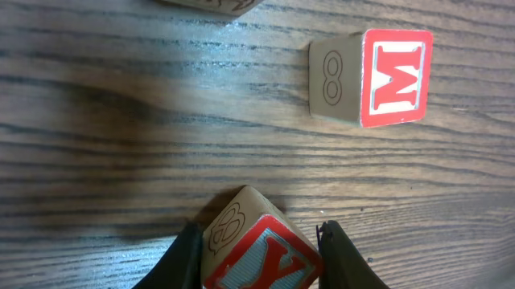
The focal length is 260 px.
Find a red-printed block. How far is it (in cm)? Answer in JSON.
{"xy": [368, 65], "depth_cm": 8.1}
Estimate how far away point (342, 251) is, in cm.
7.3
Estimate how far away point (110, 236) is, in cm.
9.3
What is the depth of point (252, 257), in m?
0.08
